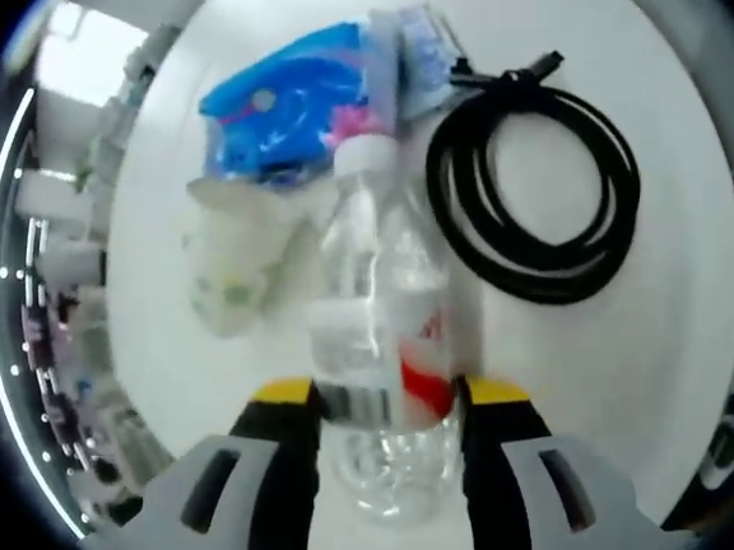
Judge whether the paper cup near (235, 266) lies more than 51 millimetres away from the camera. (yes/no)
yes
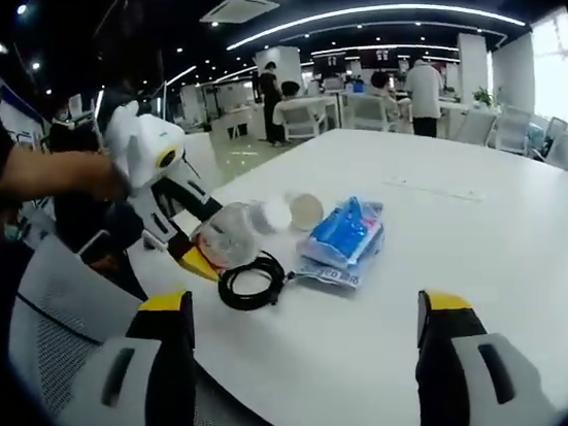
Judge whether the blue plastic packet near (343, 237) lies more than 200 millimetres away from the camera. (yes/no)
yes
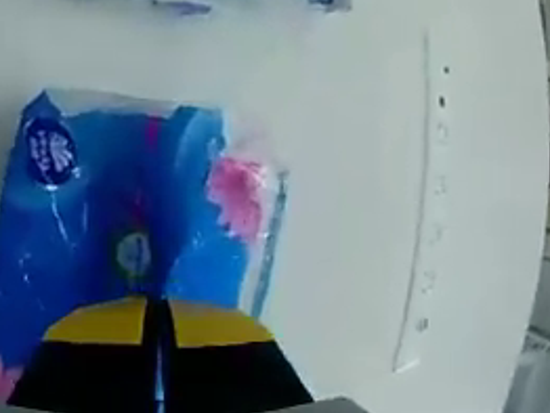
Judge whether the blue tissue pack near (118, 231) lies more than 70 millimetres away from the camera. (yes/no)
yes
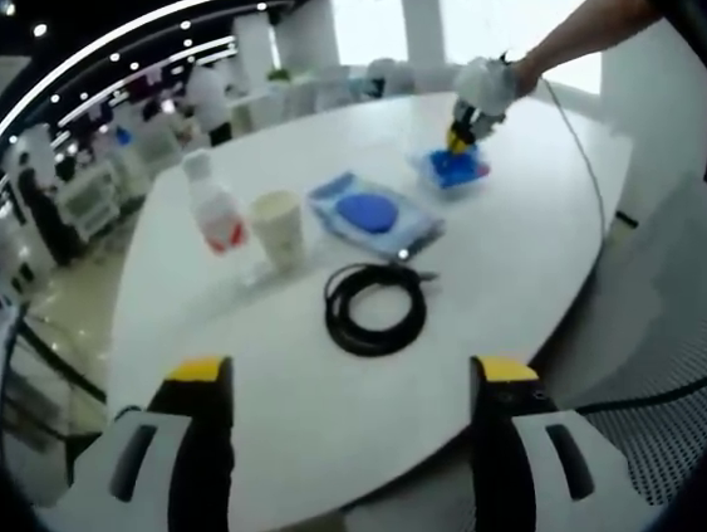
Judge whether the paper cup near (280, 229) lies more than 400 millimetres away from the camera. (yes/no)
no
